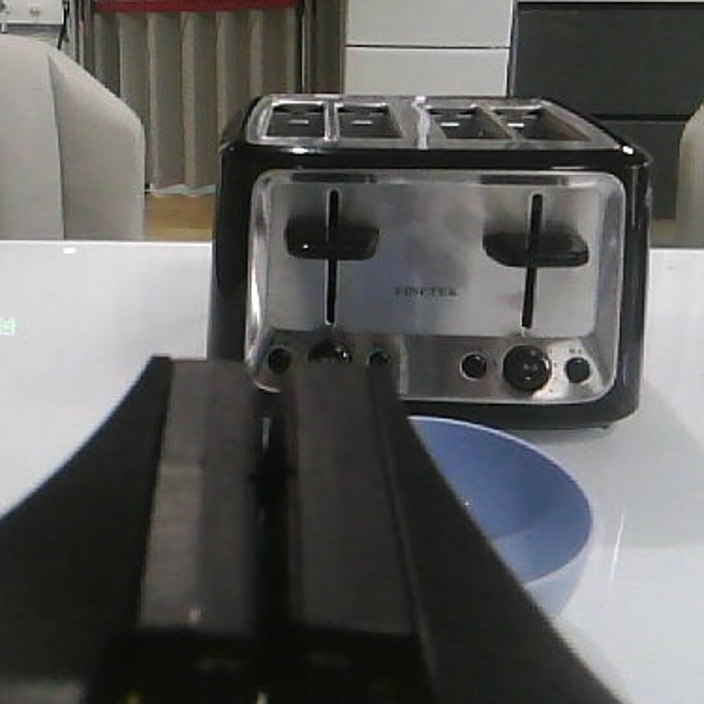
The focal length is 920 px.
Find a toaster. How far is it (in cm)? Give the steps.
Position in the image: (453, 241)
Opposite edges: (215, 245), (644, 270)
Size in the image = √((644 − 215)² + (270 − 245)²) = 430 px
Real size ≈ 24.9 cm
Depth = focal length × real size ÷ size in the image = 920 × 24.9 ÷ 430 = 53.3 cm
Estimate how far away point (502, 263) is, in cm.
51.9
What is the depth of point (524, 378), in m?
0.540
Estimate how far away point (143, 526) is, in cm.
7.9
